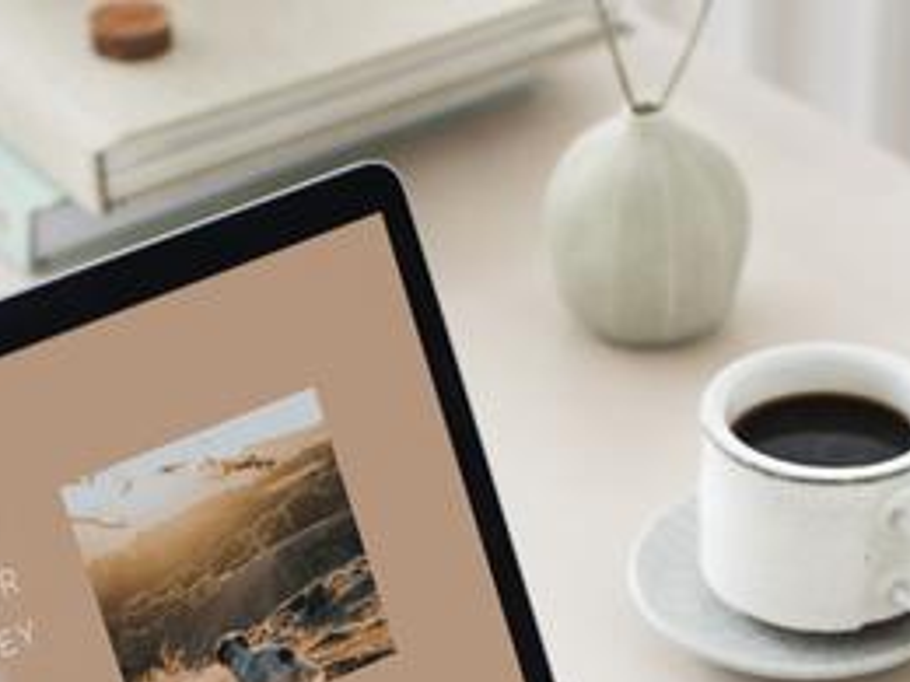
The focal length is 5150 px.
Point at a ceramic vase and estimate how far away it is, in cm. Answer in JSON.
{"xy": [645, 229], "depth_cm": 175.6}
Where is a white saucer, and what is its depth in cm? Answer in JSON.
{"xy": [764, 641], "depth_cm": 163.4}
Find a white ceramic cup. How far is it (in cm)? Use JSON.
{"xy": [831, 505], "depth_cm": 159.6}
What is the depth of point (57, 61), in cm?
184.0
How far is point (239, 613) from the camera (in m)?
1.481
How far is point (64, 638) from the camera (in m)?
1.464
